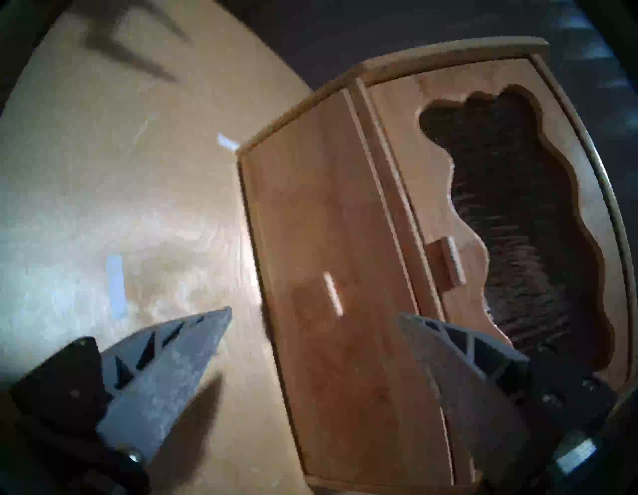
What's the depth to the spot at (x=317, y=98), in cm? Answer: 23.9 cm
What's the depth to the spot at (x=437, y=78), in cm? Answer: 21.6 cm
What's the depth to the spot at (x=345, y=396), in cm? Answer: 20.4 cm
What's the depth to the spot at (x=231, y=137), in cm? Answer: 30.4 cm
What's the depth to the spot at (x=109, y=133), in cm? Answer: 16.9 cm
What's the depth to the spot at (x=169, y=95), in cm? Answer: 23.4 cm
